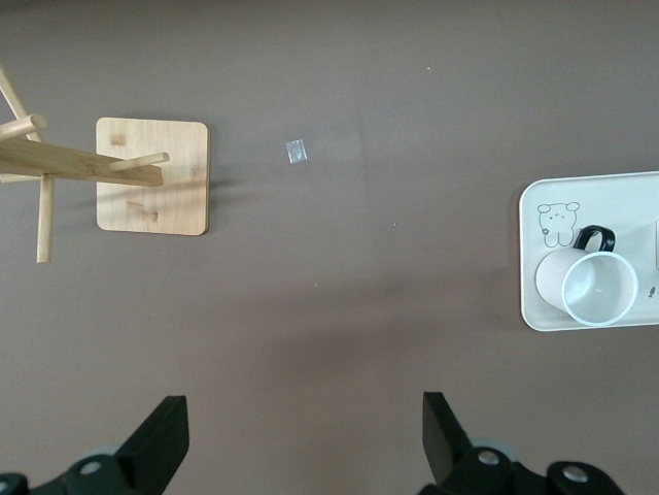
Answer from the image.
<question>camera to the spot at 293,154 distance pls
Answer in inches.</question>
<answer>22.3 in</answer>
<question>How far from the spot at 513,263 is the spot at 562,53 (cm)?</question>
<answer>29.6 cm</answer>
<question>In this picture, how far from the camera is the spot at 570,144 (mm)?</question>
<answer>556 mm</answer>
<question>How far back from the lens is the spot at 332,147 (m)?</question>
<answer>0.565 m</answer>
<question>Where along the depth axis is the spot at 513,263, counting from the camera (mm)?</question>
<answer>577 mm</answer>
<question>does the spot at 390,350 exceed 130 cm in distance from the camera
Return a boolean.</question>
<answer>False</answer>
